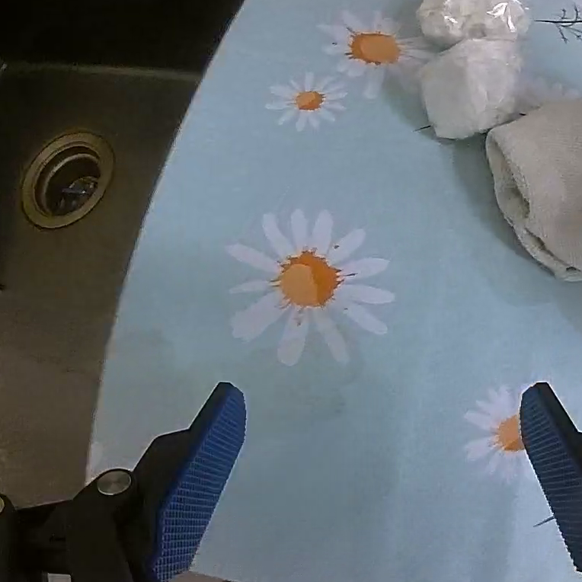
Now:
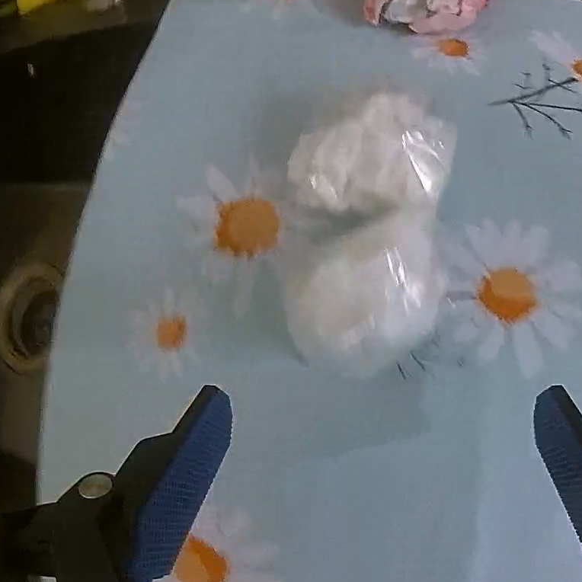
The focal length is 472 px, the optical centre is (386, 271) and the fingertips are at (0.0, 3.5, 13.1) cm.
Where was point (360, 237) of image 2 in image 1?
[477, 43]
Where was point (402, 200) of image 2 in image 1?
[502, 34]
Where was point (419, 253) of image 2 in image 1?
[514, 61]
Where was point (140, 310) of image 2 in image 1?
[283, 84]
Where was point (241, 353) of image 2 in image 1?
[371, 119]
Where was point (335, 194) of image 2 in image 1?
[456, 25]
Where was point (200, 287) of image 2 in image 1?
[337, 77]
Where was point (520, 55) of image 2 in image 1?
out of view
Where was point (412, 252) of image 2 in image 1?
[514, 53]
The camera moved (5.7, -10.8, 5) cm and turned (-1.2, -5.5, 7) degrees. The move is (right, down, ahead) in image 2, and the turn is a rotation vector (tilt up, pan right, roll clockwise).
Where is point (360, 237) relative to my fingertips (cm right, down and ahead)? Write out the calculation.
Same point in image 1: (477, 43)
Lens distortion: too large to triangulate
Estimated depth ≈ 13.9 cm
Right of the camera = (x − centre x) × depth / focal length = (360 − 386) × 13.9 / 472 = -0.8 cm
Down from the camera = (y − centre y) × depth / focal length = (237 − 271) × 13.9 / 472 = -1.0 cm
Offset = (right, down, depth) − fingertips = (-0.8, -1.0, 13.9) − (0.0, 3.5, 13.1) = (-0.8, -4.5, 0.8) cm
Between the fingers? no
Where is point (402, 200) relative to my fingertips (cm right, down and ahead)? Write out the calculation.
Same point in image 1: (502, 34)
Lens distortion: too large to triangulate
Estimated depth ≈ 15.2 cm
Right of the camera = (x − centre x) × depth / focal length = (402 − 386) × 15.2 / 472 = 0.5 cm
Down from the camera = (y − centre y) × depth / focal length = (200 − 271) × 15.2 / 472 = -2.3 cm
Offset = (right, down, depth) − fingertips = (0.5, -2.3, 15.2) − (0.0, 3.5, 13.1) = (0.5, -5.8, 2.1) cm
Between the fingers? no
